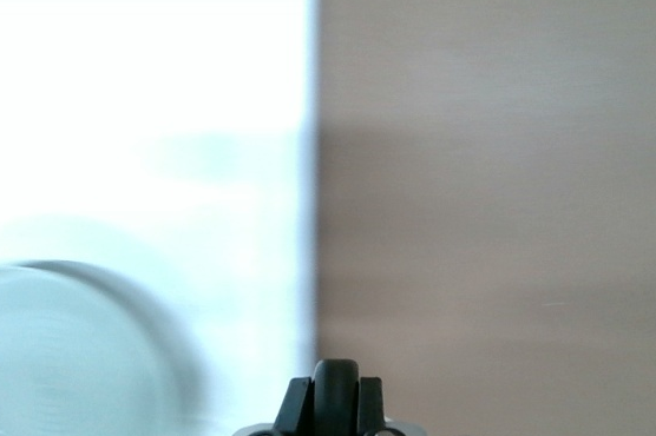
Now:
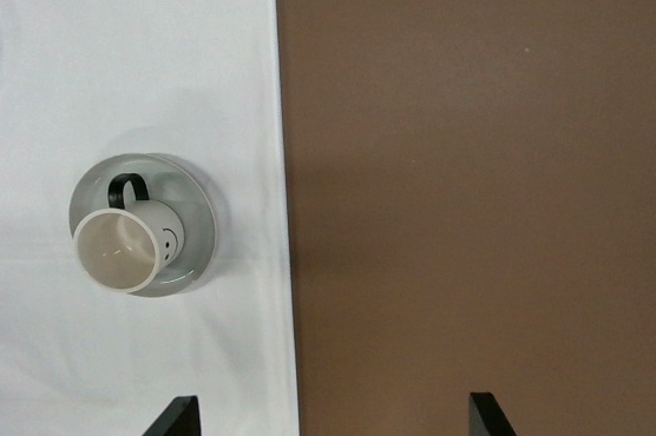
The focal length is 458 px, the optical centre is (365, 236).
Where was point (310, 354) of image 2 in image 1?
out of view
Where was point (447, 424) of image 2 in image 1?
out of view
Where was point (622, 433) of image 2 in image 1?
out of view
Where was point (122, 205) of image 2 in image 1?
out of view
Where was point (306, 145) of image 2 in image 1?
[342, 264]
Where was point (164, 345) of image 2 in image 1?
out of view
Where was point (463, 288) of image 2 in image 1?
out of view
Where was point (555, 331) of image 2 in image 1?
out of view
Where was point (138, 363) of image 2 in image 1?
out of view
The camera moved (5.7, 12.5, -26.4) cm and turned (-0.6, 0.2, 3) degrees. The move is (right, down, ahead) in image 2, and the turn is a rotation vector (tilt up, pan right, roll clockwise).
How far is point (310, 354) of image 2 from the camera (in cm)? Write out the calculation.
In image 1: out of view, so can't triangulate
Depth ≈ 62.2 cm
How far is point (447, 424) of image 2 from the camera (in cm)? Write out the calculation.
In image 1: out of view, so can't triangulate
Depth ≈ 64.3 cm
